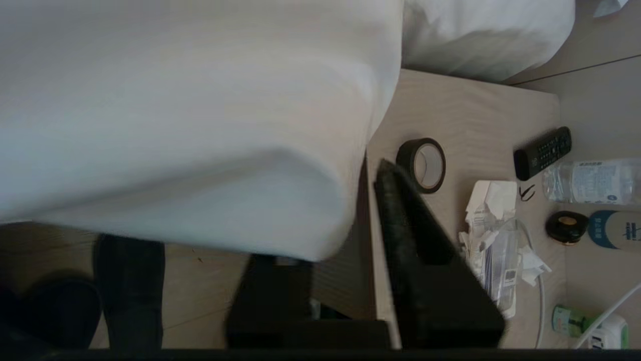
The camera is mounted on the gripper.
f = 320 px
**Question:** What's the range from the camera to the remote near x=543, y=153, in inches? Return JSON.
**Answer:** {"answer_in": 19.0}

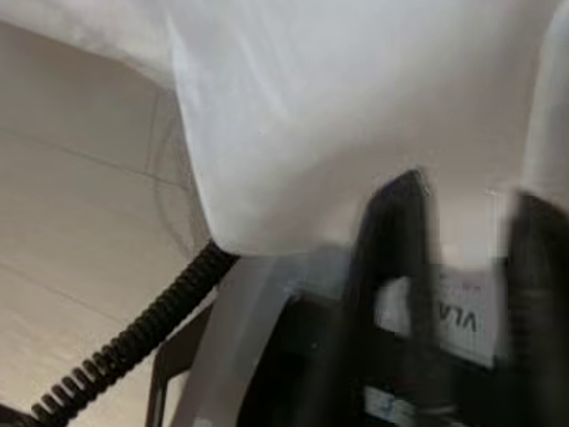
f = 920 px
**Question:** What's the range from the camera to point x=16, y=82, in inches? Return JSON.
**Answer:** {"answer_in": 50.6}

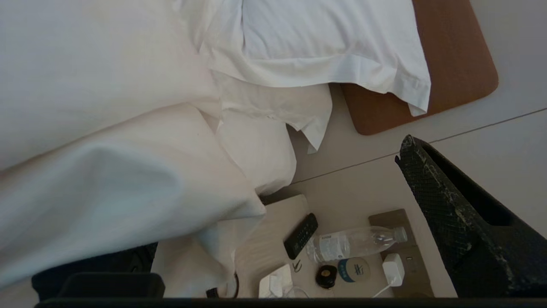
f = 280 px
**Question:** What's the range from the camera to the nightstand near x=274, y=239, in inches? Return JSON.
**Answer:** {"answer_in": 24.0}

